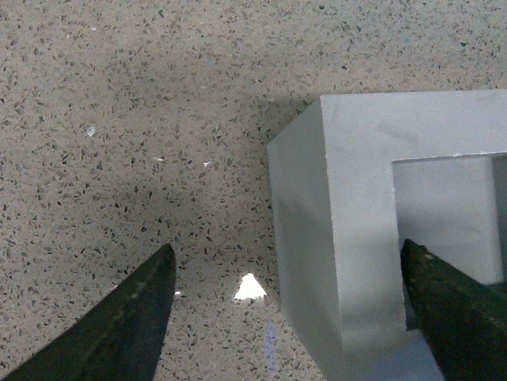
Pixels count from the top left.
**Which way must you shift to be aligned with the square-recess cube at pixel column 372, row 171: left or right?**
right

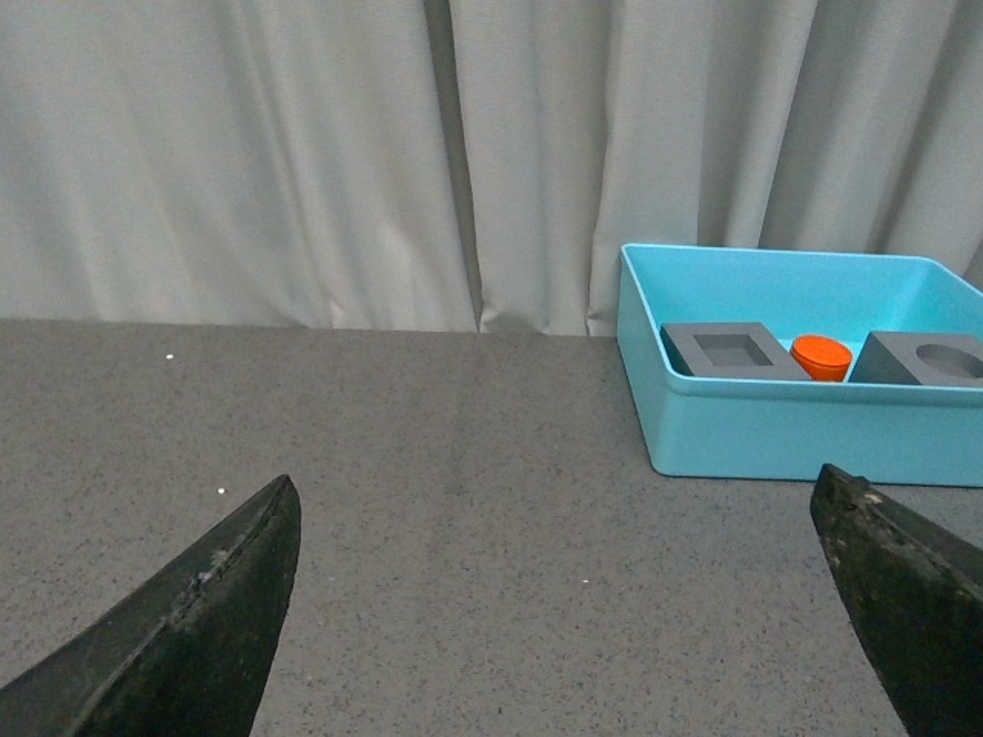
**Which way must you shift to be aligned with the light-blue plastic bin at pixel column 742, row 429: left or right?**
right

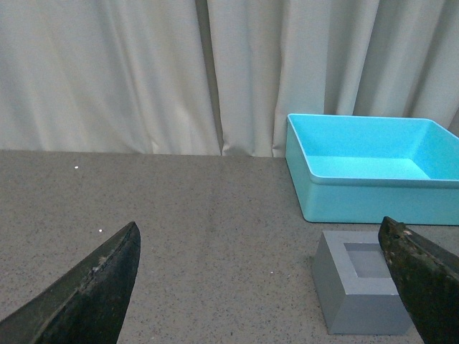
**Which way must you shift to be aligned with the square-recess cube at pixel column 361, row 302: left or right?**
right

